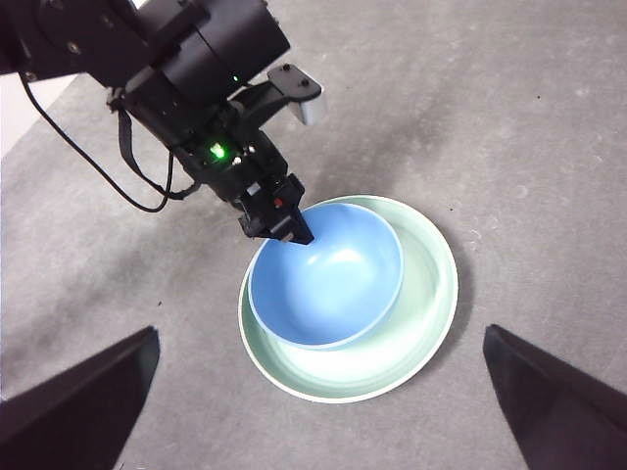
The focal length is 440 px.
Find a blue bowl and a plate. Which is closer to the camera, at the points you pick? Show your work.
Blue bowl: pixel (318, 294), depth ≈ 42.1 cm
Plate: pixel (356, 372), depth ≈ 37.4 cm
Compare the depths: 37.4 < 42.1
Closer to the camera: plate
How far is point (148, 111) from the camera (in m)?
0.275
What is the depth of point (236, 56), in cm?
26.7
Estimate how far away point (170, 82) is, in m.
0.268
